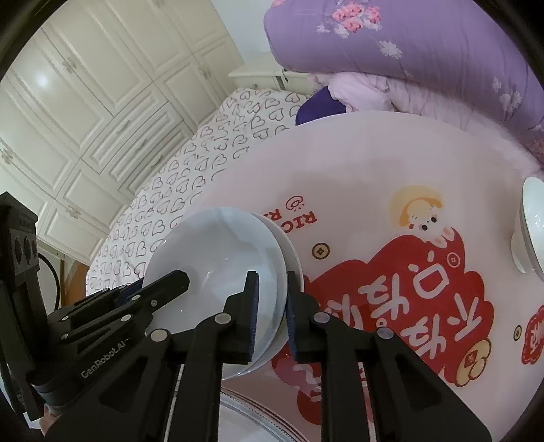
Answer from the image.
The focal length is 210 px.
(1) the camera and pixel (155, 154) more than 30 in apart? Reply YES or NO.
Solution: YES.
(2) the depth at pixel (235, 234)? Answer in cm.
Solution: It's about 13.9 cm away.
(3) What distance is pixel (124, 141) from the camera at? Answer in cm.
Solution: Looks like 124.9 cm.
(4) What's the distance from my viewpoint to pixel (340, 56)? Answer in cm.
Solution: Approximately 36.0 cm.
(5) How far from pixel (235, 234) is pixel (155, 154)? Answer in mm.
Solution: About 1731 mm.
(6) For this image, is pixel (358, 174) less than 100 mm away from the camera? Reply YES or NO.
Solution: NO.
